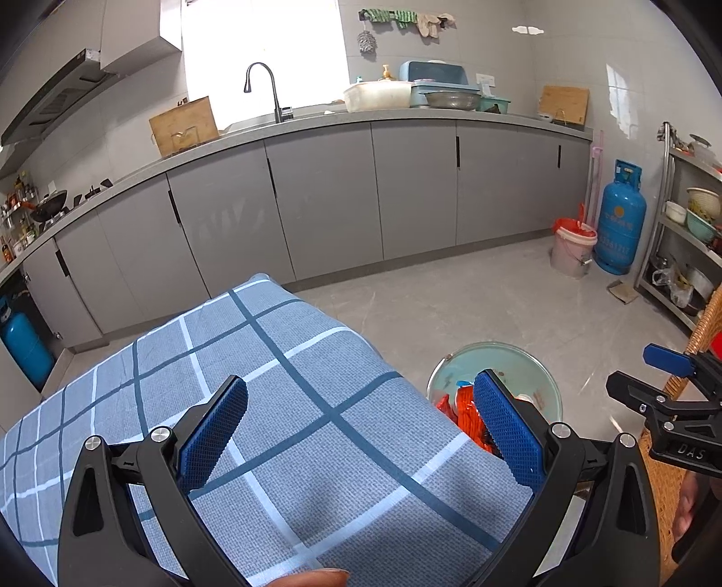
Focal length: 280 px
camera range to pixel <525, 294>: 43.9 in
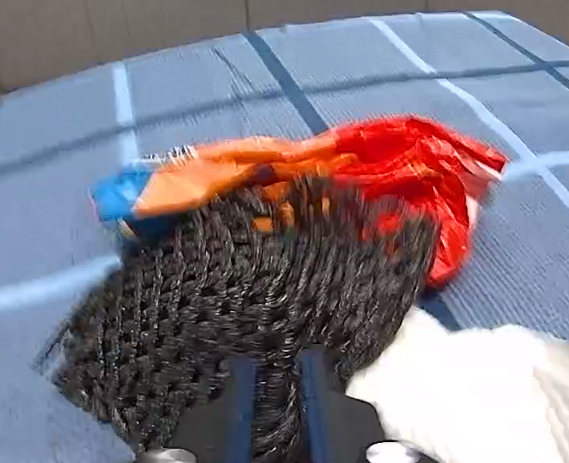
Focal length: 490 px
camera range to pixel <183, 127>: 11.0 in
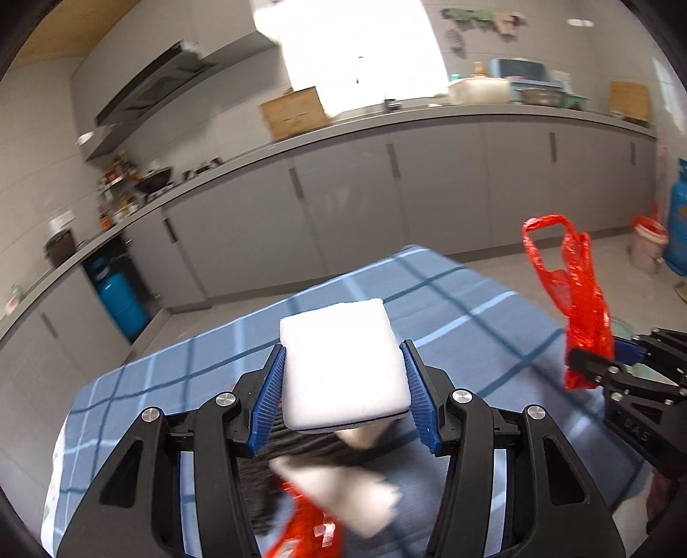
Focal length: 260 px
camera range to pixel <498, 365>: 9.7 in
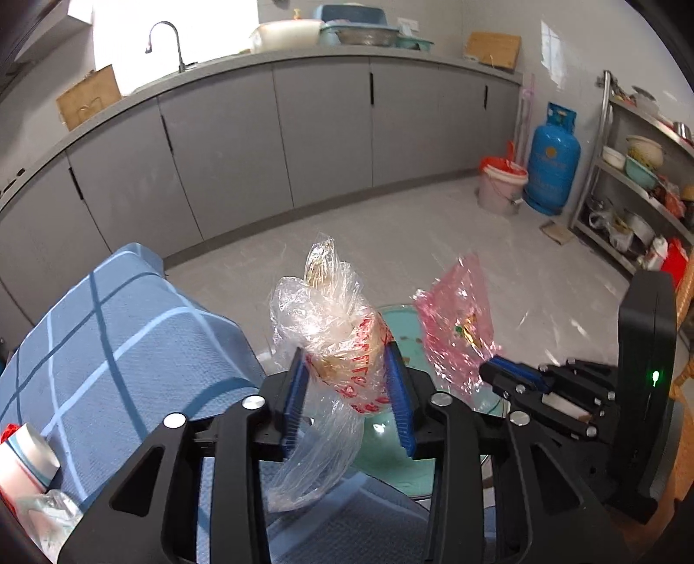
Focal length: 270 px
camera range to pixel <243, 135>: 32.8 in
